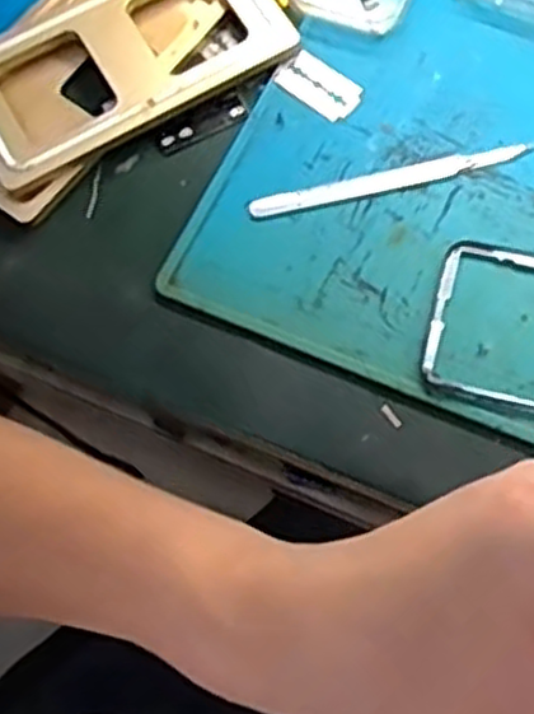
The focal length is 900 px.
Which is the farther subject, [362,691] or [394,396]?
[394,396]

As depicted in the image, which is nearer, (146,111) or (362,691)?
(362,691)

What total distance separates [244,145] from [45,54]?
0.359 ft

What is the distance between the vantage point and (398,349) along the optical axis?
376 millimetres

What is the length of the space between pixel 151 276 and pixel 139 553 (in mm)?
175

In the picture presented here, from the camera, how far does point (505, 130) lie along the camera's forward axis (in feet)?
1.31

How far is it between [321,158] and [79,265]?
4.65 inches

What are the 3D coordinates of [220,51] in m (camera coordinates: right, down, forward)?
(-0.022, -0.148, 0.434)

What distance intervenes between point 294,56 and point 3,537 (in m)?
0.26

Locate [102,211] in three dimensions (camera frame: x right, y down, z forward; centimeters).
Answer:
(-7.4, -6.7, 42.2)

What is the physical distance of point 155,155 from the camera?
0.43 meters

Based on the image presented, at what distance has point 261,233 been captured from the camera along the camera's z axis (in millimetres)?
401

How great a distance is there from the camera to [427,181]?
0.40 metres

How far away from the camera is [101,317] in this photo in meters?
0.41

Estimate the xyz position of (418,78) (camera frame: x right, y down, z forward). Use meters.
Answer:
(0.072, -0.133, 0.416)

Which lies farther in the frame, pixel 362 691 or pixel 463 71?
pixel 463 71

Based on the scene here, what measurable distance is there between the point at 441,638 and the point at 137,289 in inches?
9.15

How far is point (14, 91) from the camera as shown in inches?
17.45

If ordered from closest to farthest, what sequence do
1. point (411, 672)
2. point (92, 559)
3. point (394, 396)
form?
point (411, 672)
point (92, 559)
point (394, 396)

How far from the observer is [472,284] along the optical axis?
14.82 inches

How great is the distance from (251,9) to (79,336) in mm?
177

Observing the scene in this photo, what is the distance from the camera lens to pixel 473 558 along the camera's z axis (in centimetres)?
21.2

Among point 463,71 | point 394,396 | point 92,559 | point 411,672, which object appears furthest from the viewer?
point 463,71
